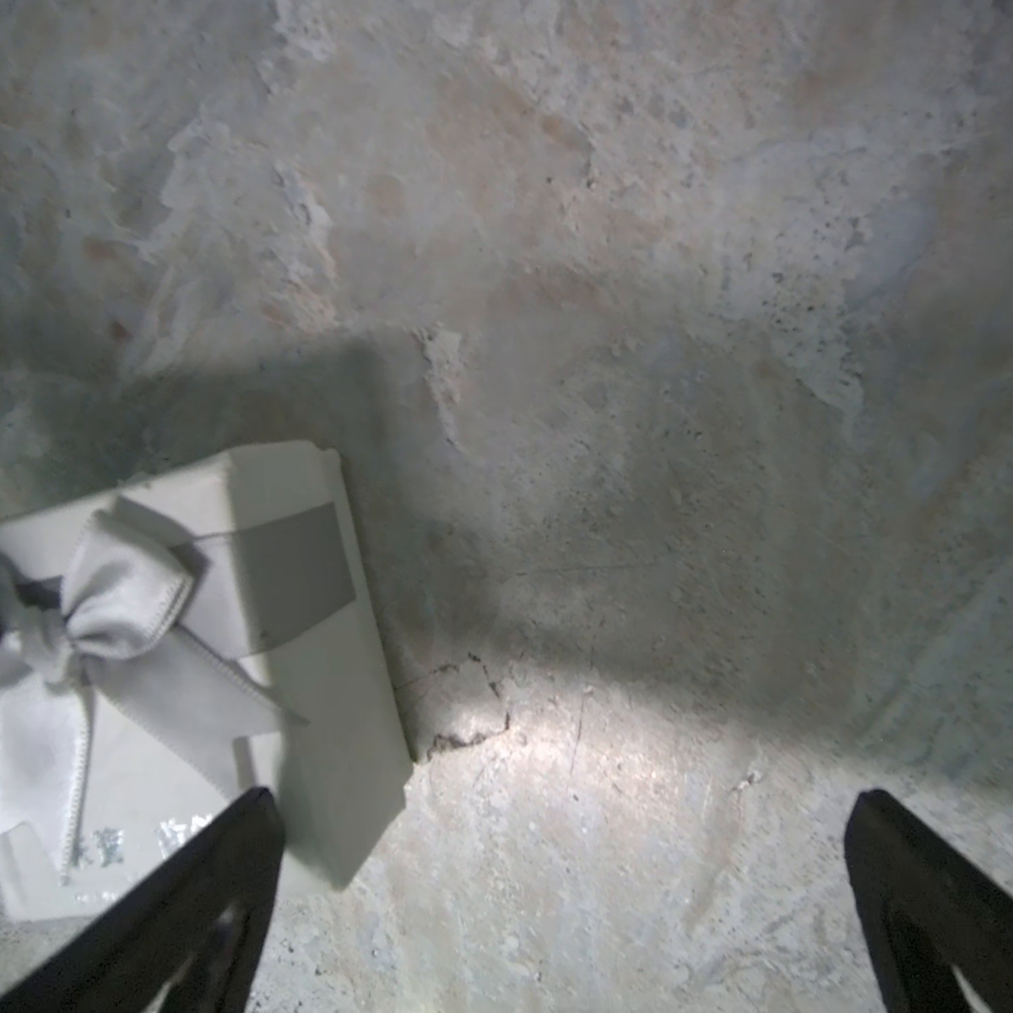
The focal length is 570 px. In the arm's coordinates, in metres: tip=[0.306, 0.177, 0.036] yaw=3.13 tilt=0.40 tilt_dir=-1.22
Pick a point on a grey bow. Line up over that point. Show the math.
Grey bow: pixel (101, 614)
Going straight down, the gripper lands at: (581, 730)
Gap right in the image ≈ -0.077 m
Gap up in the image ≈ 0.032 m
Image right, in the arm's axes = (cos(yaw), sin(yaw)) = (cos(3.13), sin(3.13)) = (-1.000, 0.012)
Image up, in the arm's axes = (-sin(yaw), cos(yaw)) = (-0.012, -1.000)
Move = gap right · image right + gap up · image up = -0.077 · (-1.000, 0.012) + 0.032 · (-0.012, -1.000) = (0.077, -0.033) m
New position = tip + move = (0.306, 0.177) + (0.077, -0.033) = (0.383, 0.144) m
Length of the move = √(0.077² + (-0.033)²) = 0.084 m
Lined up before the move (within 0.02 m)? 0.084 ≥ 0.02, so no
